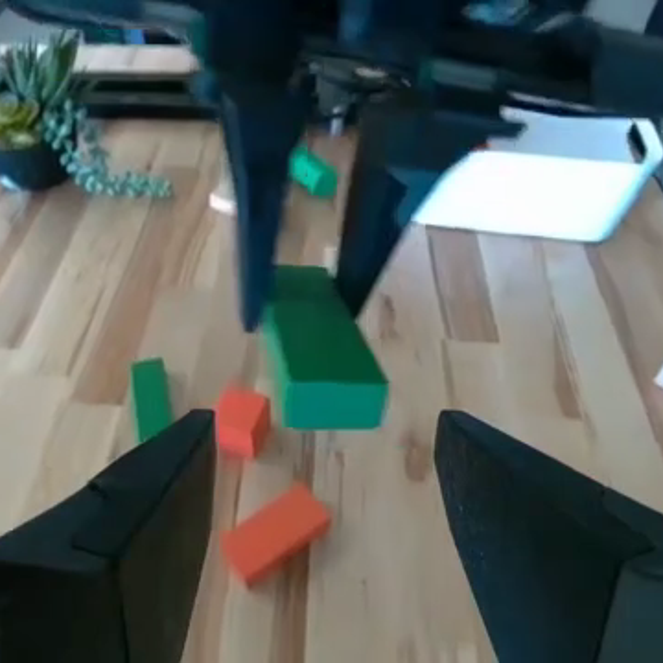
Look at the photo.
Query: Would the gripper still be short of the red block at (280, 531) after advancing 0.1 metres in the direction it points?
Result: yes
Query: The red block at (280, 531), left of the hand or right of it?
Result: left
Query: Tell the distance of the fingers tips to the green bar block at (325, 369). A rough figure will do.
Result: about 0.04 metres
Query: Give the up/down error between the gripper's forward axis and the red block at (280, 531), measured in the wrist camera view. A rough figure will do.
Result: down: 0.16 metres
